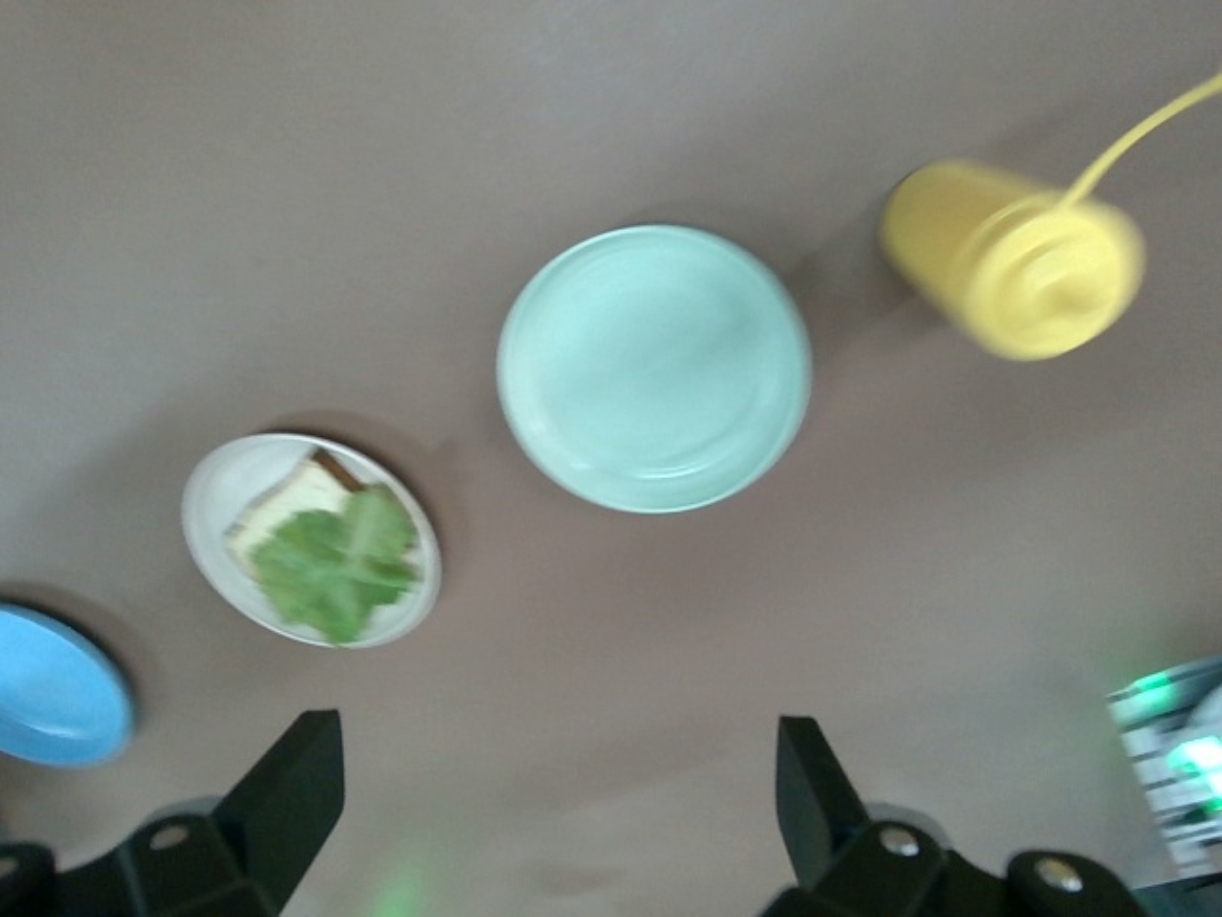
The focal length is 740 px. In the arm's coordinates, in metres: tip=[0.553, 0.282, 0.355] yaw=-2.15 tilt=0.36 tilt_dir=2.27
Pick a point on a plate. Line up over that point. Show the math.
Plate: at (655, 352)
Going straight down, the gripper lands at: (651, 309)
Error right in the picture ≈ 0.003 m
Error up in the picture ≈ -0.029 m
Picture right, in the arm's axes = (cos(yaw), sin(yaw)) = (cos(-2.15), sin(-2.15)) = (-0.547, -0.837)
Picture up, in the arm's axes = (-sin(yaw), cos(yaw)) = (0.837, -0.547)
Move = error right * picture right + error up * picture up = 0.003 * (-0.547, -0.837) + (-0.029) * (0.837, -0.547) = (-0.026, 0.013) m
Goal = tip + move = (0.553, 0.282) + (-0.026, 0.013) = (0.527, 0.295) m
Length of the move = sqrt((-0.026)^2 + 0.013^2) = 0.029 m
Lined up before moving (within 0.02 m)? 0.029 >= 0.02, so no
